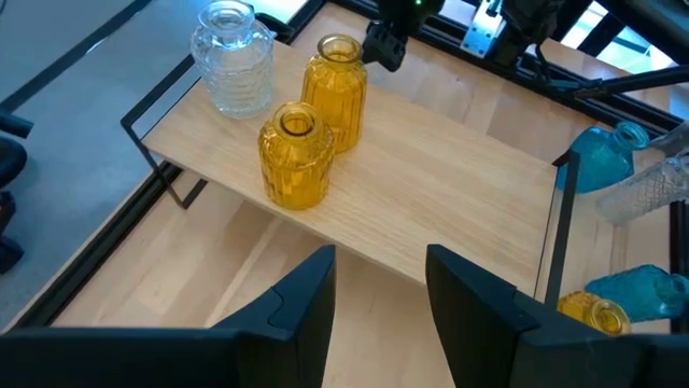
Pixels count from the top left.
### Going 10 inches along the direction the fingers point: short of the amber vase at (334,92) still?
no

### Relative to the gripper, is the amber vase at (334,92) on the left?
yes

